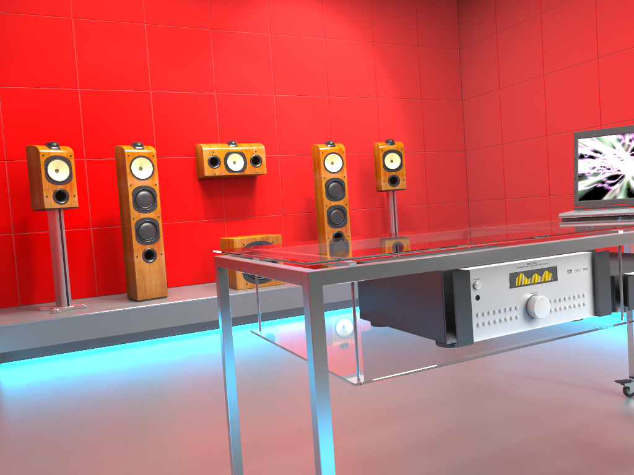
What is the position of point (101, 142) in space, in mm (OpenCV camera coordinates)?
(-1566, -692, 3997)

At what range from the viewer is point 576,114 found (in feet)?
14.1

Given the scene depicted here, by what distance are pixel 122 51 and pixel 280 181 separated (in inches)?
61.0

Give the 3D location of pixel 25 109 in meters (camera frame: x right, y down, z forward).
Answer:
(-2.01, -0.88, 3.78)

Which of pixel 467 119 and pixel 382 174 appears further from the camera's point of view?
pixel 467 119

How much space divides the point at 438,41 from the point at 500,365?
12.2 feet

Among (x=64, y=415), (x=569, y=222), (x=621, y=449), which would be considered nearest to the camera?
(x=569, y=222)

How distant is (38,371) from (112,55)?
90.8 inches

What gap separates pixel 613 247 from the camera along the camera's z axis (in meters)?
4.10

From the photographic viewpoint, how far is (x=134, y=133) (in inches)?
161

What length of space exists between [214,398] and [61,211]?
1806 millimetres

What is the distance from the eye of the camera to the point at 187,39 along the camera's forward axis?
425cm

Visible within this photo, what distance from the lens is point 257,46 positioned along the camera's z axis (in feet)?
14.8

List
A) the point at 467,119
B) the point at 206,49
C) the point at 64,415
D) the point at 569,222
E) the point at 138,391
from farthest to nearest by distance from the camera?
the point at 467,119
the point at 206,49
the point at 138,391
the point at 64,415
the point at 569,222

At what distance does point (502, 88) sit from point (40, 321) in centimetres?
415

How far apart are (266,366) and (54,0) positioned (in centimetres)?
301

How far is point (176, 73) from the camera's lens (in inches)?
166

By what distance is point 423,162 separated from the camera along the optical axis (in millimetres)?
5239

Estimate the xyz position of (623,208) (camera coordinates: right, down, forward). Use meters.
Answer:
(0.94, -0.09, 1.69)

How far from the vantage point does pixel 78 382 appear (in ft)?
8.92

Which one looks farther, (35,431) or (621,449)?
(35,431)

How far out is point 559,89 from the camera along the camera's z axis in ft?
14.5
